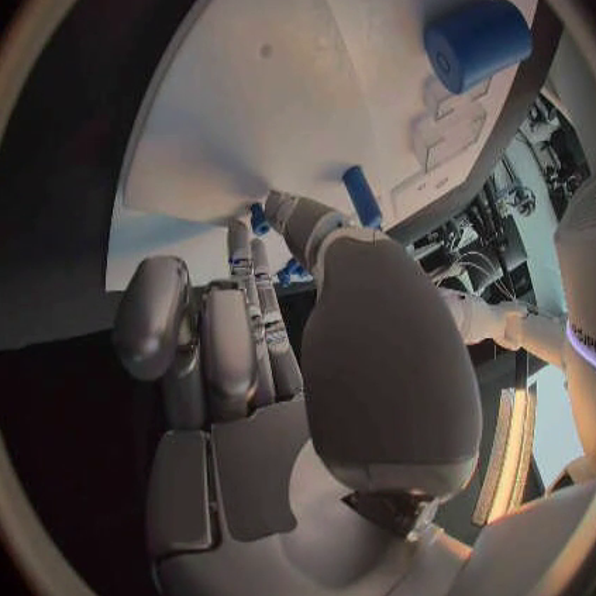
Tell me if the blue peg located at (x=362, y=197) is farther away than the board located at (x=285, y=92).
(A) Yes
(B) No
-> (A)
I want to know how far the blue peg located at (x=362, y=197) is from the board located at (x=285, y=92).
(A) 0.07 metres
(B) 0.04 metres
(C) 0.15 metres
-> (A)
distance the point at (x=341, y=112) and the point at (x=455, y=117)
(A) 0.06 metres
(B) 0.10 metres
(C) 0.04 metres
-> (B)
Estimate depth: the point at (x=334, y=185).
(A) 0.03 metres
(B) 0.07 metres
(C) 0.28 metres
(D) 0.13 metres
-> (D)
